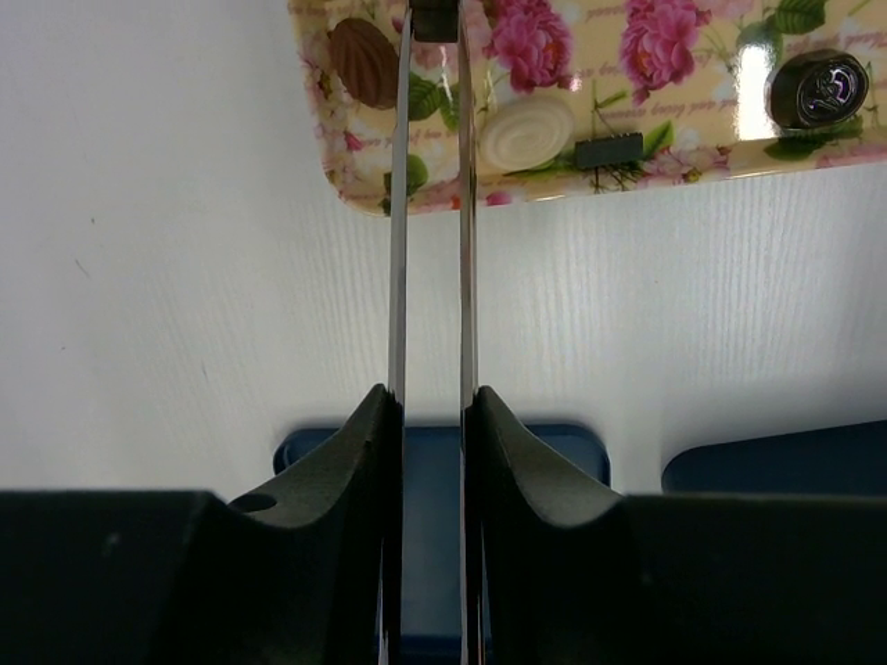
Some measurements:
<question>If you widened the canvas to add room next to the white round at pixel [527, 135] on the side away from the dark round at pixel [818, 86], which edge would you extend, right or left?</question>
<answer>left</answer>
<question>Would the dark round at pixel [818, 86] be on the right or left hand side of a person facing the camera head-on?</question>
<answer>left</answer>
